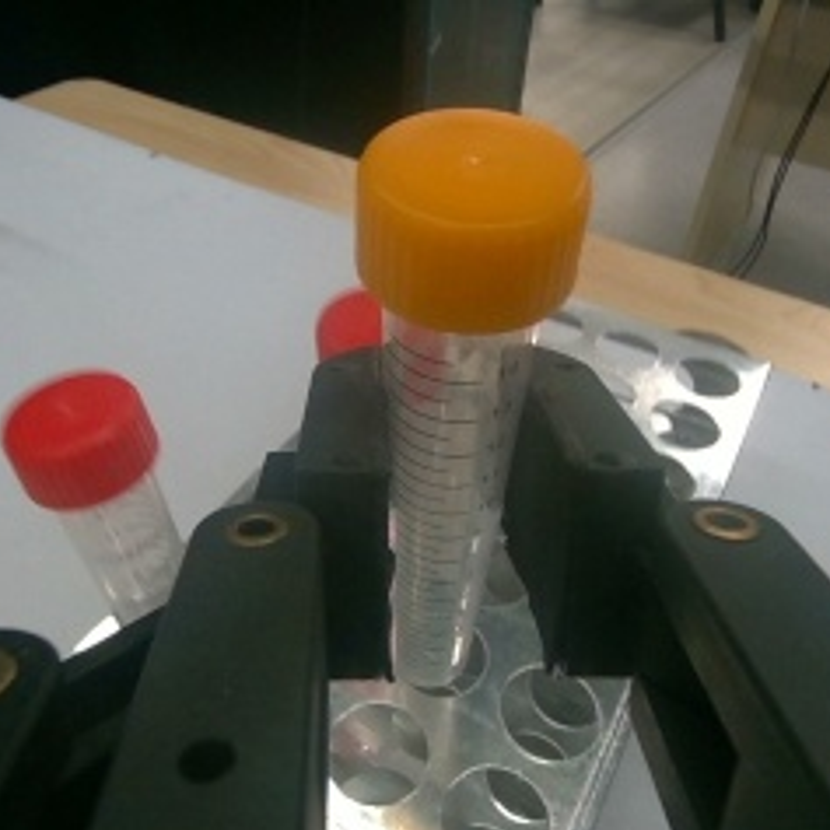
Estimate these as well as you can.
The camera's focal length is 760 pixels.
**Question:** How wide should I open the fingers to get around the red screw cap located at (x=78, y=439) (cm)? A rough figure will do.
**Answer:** 2cm

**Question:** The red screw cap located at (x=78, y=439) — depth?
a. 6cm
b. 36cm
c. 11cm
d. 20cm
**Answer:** c. 11cm

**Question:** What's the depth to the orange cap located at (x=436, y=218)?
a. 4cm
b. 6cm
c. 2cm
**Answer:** b. 6cm

